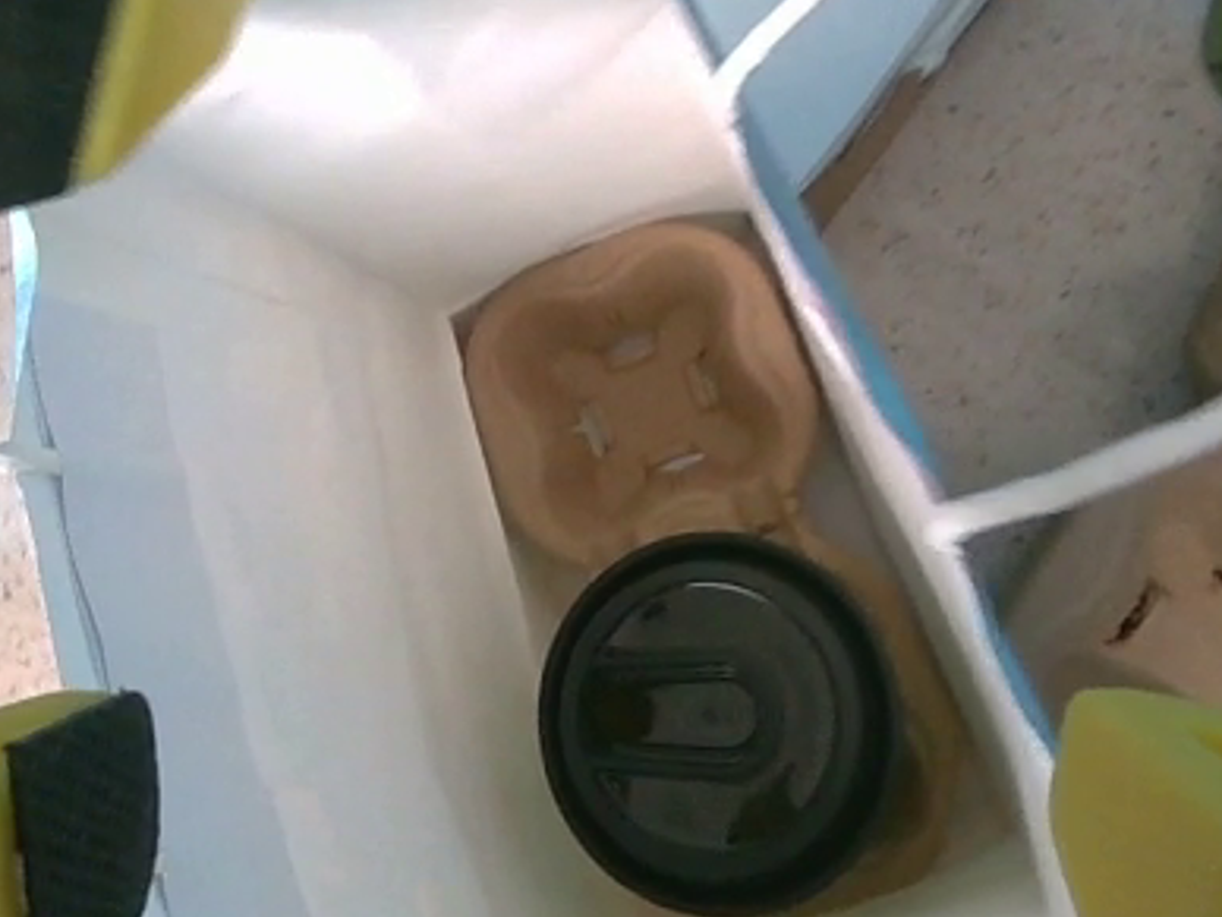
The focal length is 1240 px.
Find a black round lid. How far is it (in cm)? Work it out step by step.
Location: (729, 754)
Edge pixels: (586, 591), (853, 859)
Apparent size = sqrt((853 - 586)^2 + (859 - 591)^2) = 378 px
Real size: about 8.7 cm
Distance = focal length * real size / apparent size = 1240 * 8.7 / 378 = 28.5 cm
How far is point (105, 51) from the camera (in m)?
0.152
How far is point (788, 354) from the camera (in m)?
0.389
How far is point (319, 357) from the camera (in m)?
0.312
